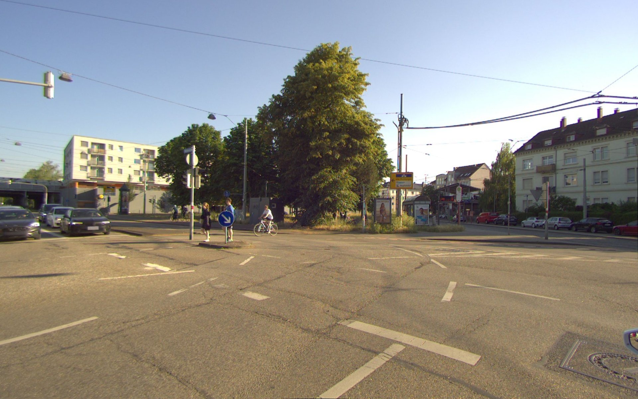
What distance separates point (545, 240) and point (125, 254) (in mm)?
19404

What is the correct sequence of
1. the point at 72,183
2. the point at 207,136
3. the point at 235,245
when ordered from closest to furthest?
the point at 235,245
the point at 207,136
the point at 72,183

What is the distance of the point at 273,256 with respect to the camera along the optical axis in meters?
9.18

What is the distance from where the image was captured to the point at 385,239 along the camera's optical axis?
1624 centimetres

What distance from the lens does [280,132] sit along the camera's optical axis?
2723 centimetres

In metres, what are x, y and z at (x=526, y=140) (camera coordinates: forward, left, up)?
(61.63, -38.55, 11.05)

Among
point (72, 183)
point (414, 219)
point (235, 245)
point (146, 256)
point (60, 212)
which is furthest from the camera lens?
point (72, 183)

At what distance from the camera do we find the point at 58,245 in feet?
39.5

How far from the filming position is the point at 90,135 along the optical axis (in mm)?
78606

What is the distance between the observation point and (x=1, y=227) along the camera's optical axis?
14212 millimetres

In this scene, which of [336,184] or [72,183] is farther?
[72,183]

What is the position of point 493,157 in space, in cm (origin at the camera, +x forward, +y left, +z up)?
(7056, -3710, 913)

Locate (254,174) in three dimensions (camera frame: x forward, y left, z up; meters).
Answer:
(45.09, 9.26, 3.64)

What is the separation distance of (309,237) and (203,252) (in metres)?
7.11

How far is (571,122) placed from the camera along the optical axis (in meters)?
59.4

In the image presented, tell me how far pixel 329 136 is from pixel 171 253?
18.5 m

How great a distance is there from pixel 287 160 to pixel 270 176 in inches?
774

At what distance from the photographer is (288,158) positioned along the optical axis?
2957 centimetres

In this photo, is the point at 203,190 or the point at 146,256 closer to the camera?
the point at 146,256

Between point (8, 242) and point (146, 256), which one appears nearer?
point (146, 256)

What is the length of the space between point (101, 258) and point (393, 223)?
65.3ft

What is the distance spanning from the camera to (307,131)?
29.0 meters

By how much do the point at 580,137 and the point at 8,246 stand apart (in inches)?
2619
